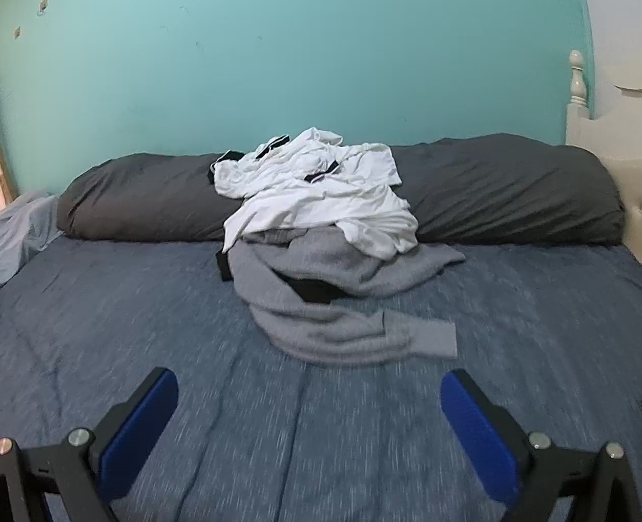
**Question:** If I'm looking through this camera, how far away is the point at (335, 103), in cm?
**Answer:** ~86.4 centimeters

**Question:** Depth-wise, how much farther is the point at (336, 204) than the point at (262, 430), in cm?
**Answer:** ~29.6 centimeters

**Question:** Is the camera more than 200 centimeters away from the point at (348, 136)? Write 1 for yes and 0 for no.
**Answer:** 0

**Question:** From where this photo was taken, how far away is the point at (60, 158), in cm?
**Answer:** ~104.8 centimeters

